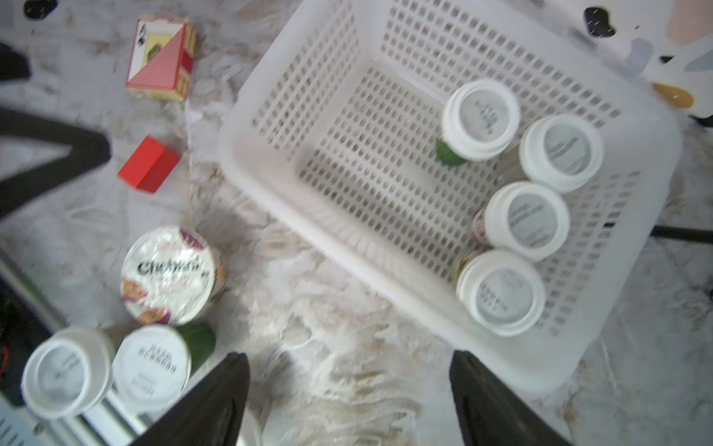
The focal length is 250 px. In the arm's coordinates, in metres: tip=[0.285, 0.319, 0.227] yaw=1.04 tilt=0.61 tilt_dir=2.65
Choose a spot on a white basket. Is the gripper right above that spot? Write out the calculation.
White basket: pixel (269, 181)
Where the gripper would land: (357, 294)
Error right in the picture: about -0.078 m
Error up in the picture: about 0.103 m
Picture right, in the arm's axes = (cos(yaw), sin(yaw)) = (cos(1.04), sin(1.04)) = (0.506, 0.862)
Picture up, in the arm's axes = (-sin(yaw), cos(yaw)) = (-0.862, 0.506)
Move = error right * picture right + error up * picture up = -0.078 * (0.506, 0.862) + 0.103 * (-0.862, 0.506) = (-0.128, -0.015) m
Goal = tip + move = (0.285, 0.319) + (-0.128, -0.015) = (0.157, 0.304) m
Distance to move = sqrt((-0.128)^2 + (-0.015)^2) = 0.129 m
Lined up (within 0.02 m)? 0.129 >= 0.02, so no
